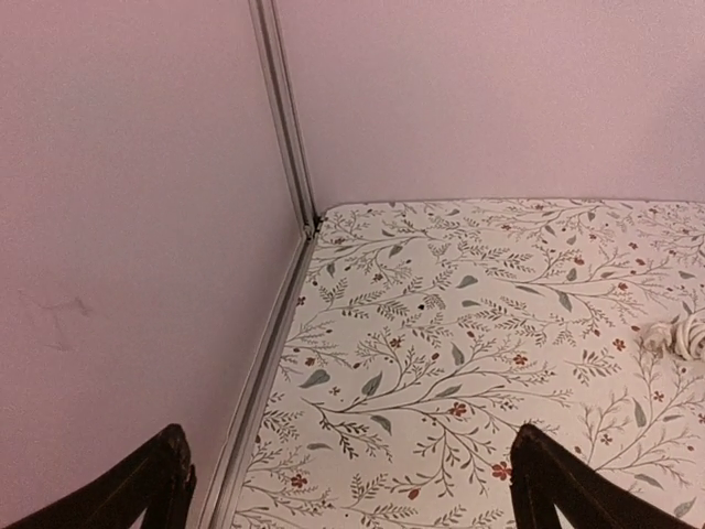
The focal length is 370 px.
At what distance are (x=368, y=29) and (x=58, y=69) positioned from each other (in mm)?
425

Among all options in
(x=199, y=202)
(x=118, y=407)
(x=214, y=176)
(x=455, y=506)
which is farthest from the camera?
(x=214, y=176)

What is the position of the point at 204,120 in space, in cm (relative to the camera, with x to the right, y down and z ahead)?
(-15.5, -14.8, 36.4)

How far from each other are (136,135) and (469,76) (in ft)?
1.501

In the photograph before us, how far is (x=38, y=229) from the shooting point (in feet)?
0.574

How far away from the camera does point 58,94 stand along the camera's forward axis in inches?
7.08

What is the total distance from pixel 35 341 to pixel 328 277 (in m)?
0.381

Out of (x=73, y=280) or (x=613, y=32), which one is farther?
(x=613, y=32)

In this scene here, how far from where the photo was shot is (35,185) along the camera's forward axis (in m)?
0.171

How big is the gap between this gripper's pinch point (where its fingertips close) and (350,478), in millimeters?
245

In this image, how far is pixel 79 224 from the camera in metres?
0.210

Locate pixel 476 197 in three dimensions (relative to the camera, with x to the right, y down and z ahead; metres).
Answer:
(0.220, -0.106, 0.621)

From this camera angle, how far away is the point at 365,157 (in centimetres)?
60.5

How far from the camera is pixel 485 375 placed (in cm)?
35.6

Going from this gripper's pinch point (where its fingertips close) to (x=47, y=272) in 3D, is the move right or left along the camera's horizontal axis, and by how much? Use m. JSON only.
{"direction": "left", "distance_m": 0.187}

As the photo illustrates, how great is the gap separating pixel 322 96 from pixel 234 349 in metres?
0.393

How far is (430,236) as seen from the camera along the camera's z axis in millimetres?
554

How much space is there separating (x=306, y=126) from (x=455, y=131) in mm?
238

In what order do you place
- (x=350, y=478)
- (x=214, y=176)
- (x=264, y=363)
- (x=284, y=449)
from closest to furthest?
(x=350, y=478) < (x=284, y=449) < (x=214, y=176) < (x=264, y=363)

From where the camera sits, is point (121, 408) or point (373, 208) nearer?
point (121, 408)

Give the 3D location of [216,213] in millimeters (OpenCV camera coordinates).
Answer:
(-146, -51, 394)

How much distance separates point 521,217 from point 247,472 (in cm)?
52.5

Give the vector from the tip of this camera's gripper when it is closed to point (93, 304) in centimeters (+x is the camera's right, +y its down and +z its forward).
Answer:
(-17.9, -2.1, 12.8)

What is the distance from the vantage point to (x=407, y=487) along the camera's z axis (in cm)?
27.9

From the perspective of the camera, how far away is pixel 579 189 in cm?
57.6

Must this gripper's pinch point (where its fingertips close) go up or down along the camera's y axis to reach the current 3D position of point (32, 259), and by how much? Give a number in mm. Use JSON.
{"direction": "up", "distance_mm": 53}

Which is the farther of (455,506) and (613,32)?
(613,32)
